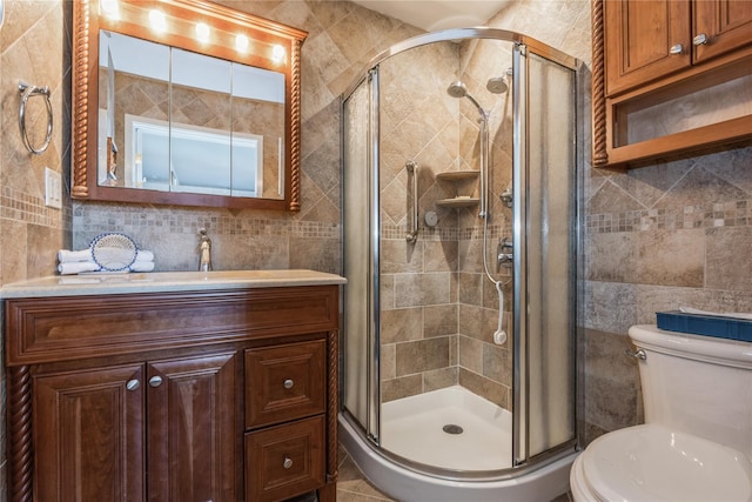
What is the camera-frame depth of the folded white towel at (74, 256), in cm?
140.9
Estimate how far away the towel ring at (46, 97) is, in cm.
111.0
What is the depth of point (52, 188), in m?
1.338
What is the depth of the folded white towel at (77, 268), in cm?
141.8
